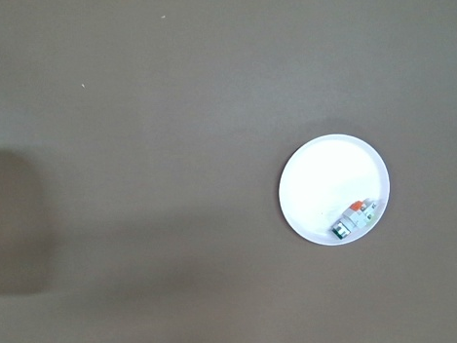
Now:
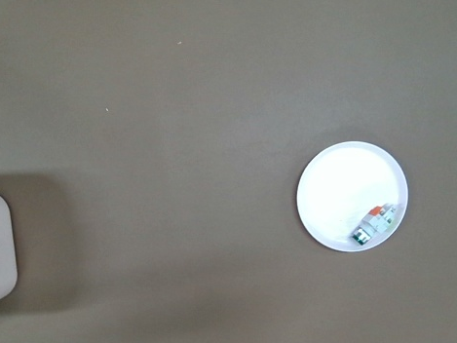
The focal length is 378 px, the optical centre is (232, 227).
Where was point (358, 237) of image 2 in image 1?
[337, 231]
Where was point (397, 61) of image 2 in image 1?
[389, 53]
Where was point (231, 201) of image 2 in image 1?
[212, 188]
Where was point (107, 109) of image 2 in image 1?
[83, 85]
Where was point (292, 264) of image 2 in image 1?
[271, 255]
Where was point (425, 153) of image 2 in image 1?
[409, 149]
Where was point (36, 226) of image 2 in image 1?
[6, 206]
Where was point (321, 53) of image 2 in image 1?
[312, 38]
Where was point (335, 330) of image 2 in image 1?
[309, 320]
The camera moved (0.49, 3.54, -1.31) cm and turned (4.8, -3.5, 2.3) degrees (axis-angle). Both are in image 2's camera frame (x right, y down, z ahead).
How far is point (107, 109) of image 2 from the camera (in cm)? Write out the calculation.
Same point in image 1: (83, 85)
Lens distortion: small
With the camera's turn undone = (83, 85) rotated by (-4.8, 3.5, -2.3) degrees = (108, 128)
Disparity in y = 128 - 109 = 19 px
Pixels from centre = 128 - 227 = -99 px
Depth = (focal length × move down - pixels from centre × move ahead) / disparity = (378 × 3.54 - (-99) × (-1.31)) / 19 = (1338.12 - 129.69) / 19 = 1208.43 / 19 = 63.6 cm
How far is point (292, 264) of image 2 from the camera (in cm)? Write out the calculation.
Same point in image 1: (271, 255)
Lens distortion: small
With the camera's turn undone = (271, 255) rotated by (-4.8, 3.5, -2.3) degrees = (297, 285)
Disparity in y = 285 - 264 = 21 px
Pixels from centre = 285 - 227 = 58 px
Depth = (focal length × move down - pixels from centre × move ahead) / disparity = (378 × 3.54 - 58 × (-1.31)) / 21 = (1338.12 - (-75.98)) / 21 = 1414.1 / 21 = 67.3 cm
